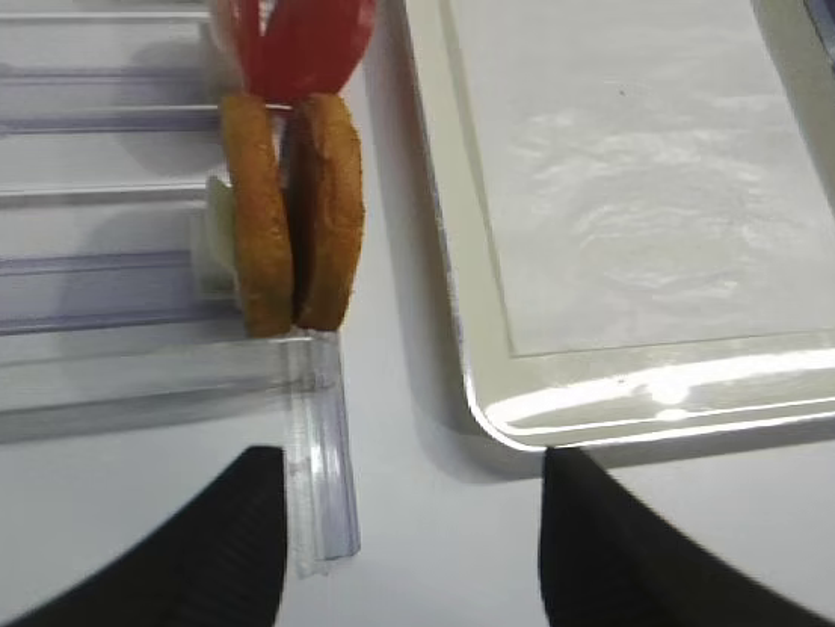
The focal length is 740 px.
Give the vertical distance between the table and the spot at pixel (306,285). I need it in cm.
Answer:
7.1
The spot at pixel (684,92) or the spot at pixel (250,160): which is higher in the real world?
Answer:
spot at pixel (250,160)
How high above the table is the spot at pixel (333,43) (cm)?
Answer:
5.7
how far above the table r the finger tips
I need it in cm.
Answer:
20.7
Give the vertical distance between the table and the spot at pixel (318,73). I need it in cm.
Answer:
4.8
